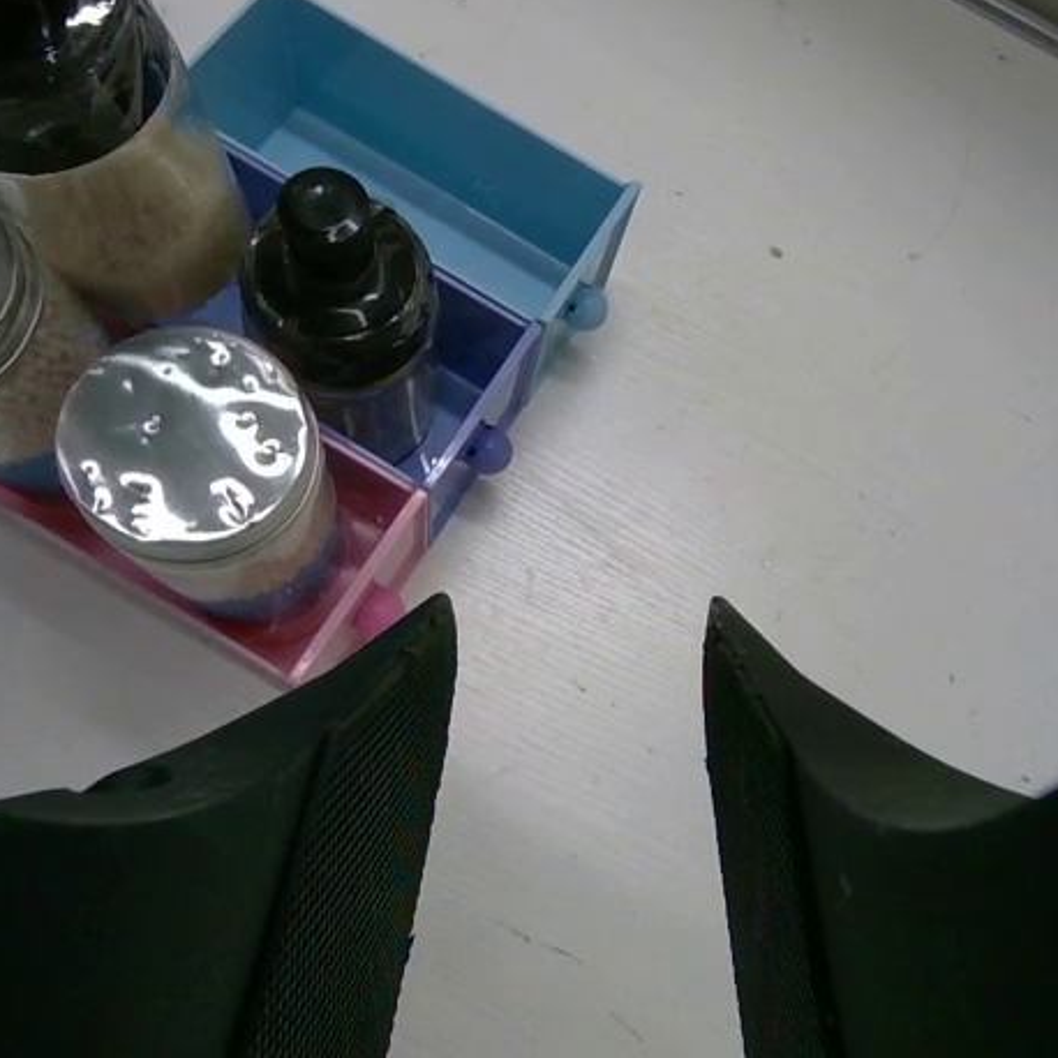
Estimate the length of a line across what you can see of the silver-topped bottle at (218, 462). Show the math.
Actual span ≈ 5.7 cm
Endpoints: (139, 565), (287, 373)
Apparent span = √((287 − 139)² + (565 − 373)²) = 242 px
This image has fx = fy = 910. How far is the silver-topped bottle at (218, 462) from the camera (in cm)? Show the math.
Distance = focal length × actual span / apparent span = 910 × 5.7 / 242 = 21.4 cm
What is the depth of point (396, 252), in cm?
27.8
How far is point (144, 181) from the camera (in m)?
0.235
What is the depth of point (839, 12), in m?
0.499
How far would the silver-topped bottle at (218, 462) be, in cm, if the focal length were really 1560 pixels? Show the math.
Distance = focal length × actual span / apparent span = 1560 × 5.7 / 242 = 36.7 cm
